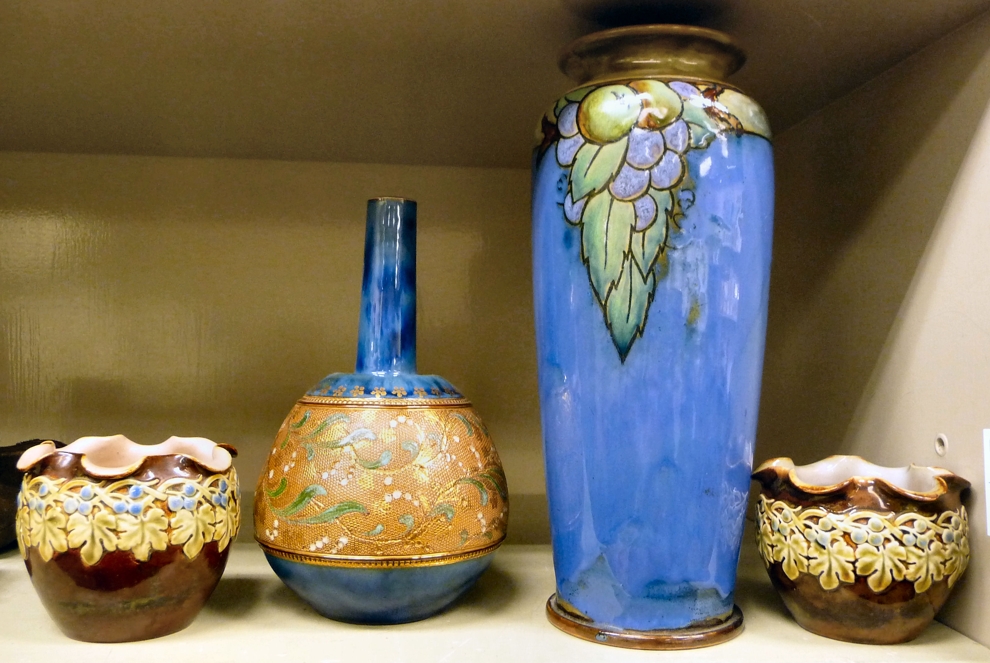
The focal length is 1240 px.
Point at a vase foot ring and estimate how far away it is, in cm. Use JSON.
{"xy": [645, 635], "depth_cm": 66.6}
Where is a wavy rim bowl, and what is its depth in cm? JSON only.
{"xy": [132, 453], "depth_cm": 73.4}
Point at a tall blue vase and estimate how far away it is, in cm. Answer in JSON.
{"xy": [651, 333], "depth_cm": 65.7}
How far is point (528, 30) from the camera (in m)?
0.700
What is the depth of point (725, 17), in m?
0.695
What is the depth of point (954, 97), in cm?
69.9
